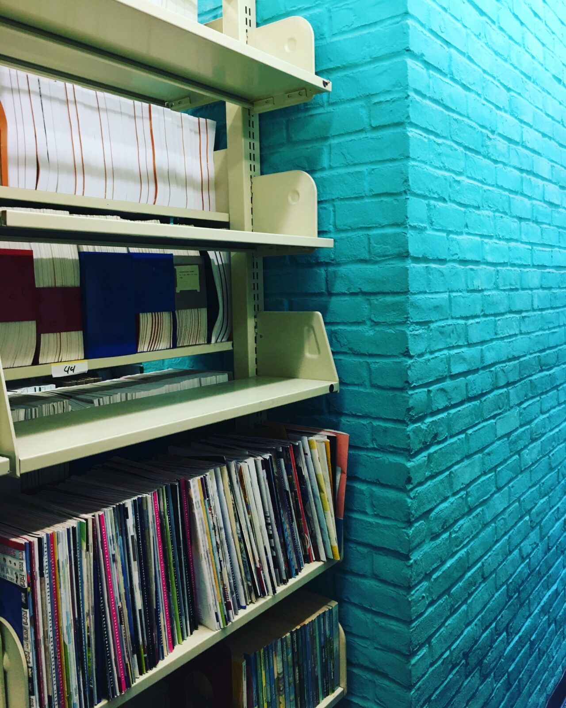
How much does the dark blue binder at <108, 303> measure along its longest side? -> Judging from the image, the dark blue binder at <108, 303> is about 0.2 m long.
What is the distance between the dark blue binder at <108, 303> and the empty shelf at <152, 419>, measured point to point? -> A string stretched from the dark blue binder at <108, 303> to the empty shelf at <152, 419> would measure 0.4 m.
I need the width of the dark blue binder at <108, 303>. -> A grasp on the dark blue binder at <108, 303> requires a jaw opening of about 0.1 m.
